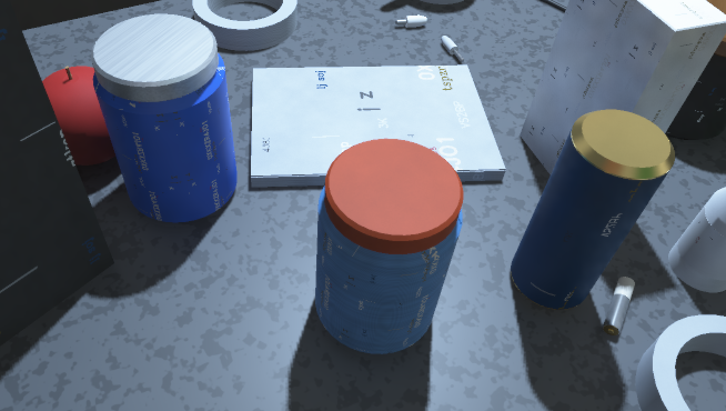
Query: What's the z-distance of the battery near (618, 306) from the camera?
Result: It's 40.3 centimetres away.
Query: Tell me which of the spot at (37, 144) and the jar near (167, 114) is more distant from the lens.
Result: the jar near (167, 114)
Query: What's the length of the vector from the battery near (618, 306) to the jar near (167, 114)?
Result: approx 31.2 centimetres
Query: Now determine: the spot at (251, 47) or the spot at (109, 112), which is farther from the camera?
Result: I think the spot at (251, 47).
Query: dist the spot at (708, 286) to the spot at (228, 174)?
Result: Approximately 34.1 centimetres.
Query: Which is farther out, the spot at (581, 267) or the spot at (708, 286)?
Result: It's the spot at (708, 286).
